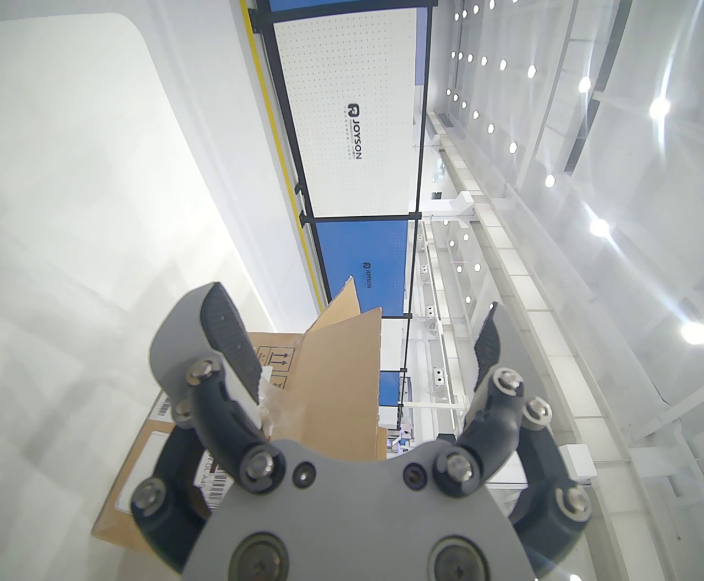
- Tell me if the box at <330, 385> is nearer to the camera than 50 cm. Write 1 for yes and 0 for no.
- 1
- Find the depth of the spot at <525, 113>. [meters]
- ~6.711 m.
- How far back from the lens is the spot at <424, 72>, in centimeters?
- ~173.7 cm.
